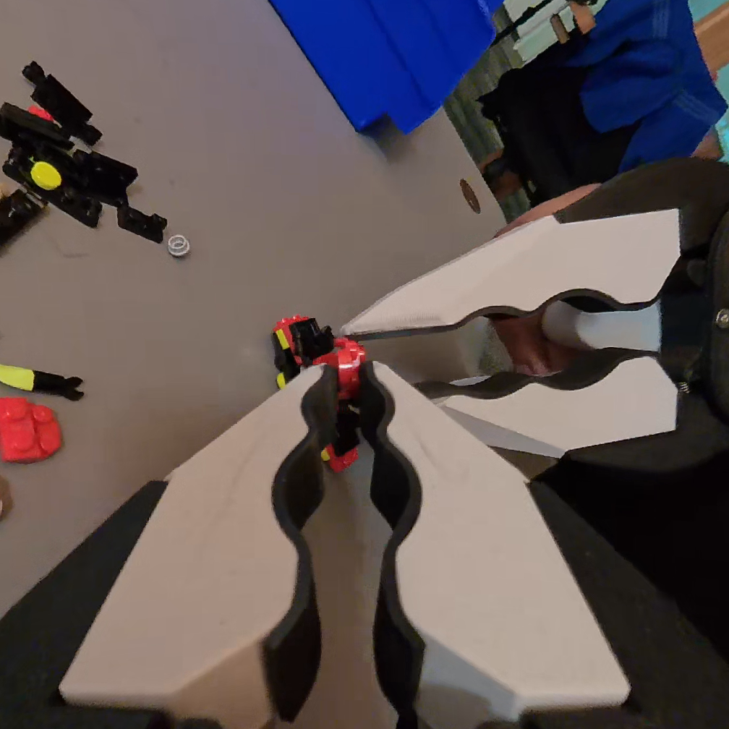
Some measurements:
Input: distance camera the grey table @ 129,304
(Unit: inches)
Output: 7.7 in
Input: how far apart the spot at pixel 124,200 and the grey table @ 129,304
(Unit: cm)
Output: 4.0 cm
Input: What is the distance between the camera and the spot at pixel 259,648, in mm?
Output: 65 mm
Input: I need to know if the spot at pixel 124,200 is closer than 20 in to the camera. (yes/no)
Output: yes
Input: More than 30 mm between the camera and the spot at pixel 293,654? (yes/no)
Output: yes
